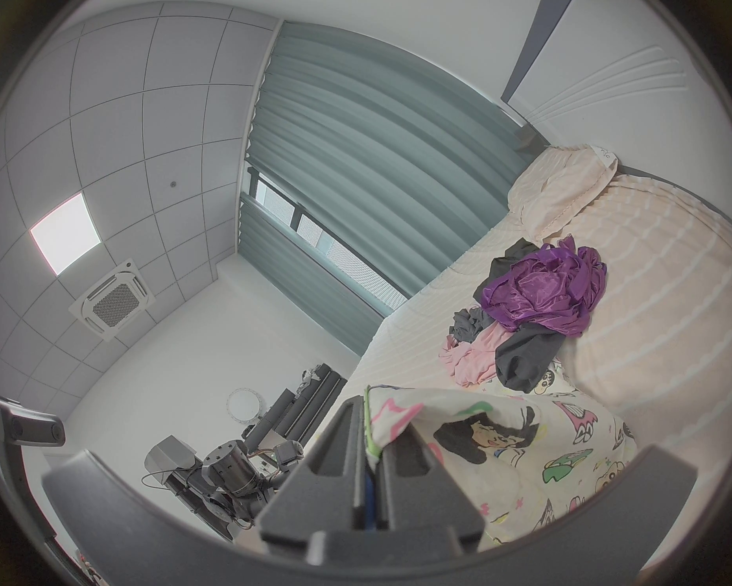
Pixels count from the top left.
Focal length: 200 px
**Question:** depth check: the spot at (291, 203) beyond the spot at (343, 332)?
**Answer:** No

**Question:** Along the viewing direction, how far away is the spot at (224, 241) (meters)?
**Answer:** 2.74 m

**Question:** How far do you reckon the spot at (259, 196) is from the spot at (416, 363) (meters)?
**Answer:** 2.84 m

